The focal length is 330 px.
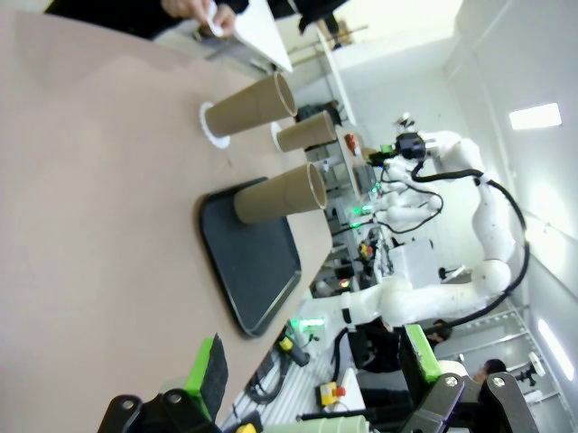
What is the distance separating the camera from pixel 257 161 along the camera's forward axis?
30.52 inches

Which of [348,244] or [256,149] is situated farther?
[348,244]

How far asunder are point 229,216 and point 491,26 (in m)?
3.610

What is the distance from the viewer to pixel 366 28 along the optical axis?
3.604 m

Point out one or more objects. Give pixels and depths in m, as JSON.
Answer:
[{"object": "counter", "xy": [91, 180], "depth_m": 0.327}]

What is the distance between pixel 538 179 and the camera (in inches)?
110.89

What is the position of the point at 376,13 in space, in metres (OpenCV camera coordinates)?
(1.221, -2.947, 3.884)

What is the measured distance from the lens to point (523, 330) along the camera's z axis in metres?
3.363

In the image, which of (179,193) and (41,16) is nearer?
(41,16)

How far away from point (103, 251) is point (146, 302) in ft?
0.273

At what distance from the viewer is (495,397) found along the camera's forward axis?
0.074 meters

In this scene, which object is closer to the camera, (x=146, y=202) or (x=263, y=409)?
(x=146, y=202)

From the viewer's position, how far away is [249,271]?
608mm

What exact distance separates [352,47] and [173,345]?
3927 millimetres

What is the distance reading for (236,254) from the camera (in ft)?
1.901

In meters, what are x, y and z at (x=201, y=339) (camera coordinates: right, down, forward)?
(-0.124, 0.167, 0.435)

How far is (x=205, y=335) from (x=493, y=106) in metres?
4.175

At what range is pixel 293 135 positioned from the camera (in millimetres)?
899
